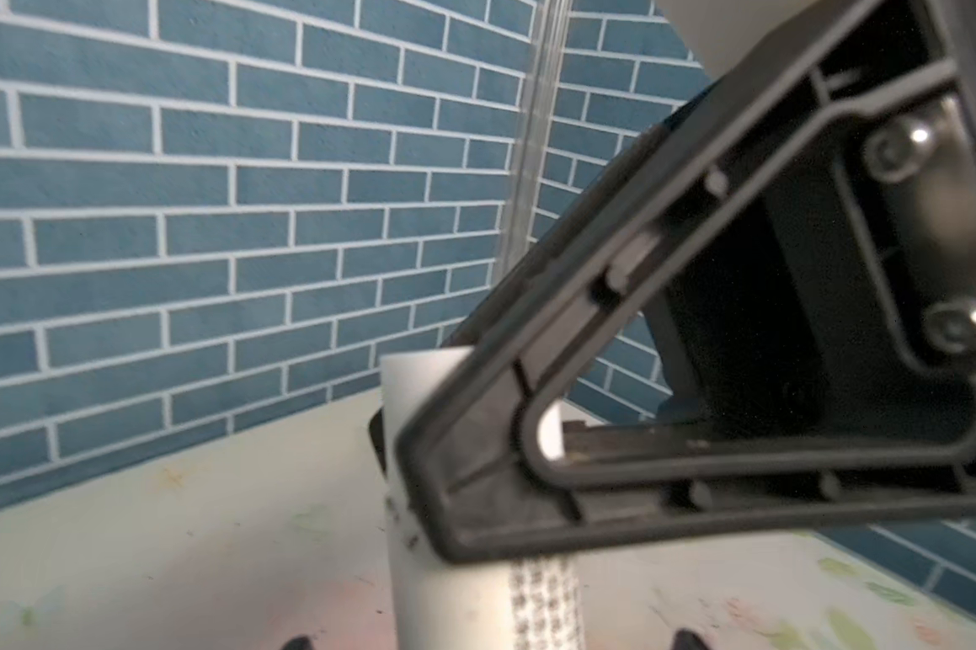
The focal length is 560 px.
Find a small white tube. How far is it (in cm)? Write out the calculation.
Location: (489, 622)
Edges: (391, 579), (573, 563)
Size in pixels = √((573 − 391)² + (579 − 563)²) = 183 px
True size ≈ 2.5 cm
Distance from the camera = focal length × true size ÷ size in pixels = 560 × 2.5 ÷ 183 = 7.7 cm
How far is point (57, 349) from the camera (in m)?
0.462
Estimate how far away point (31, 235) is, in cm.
42.4
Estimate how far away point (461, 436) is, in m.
0.068
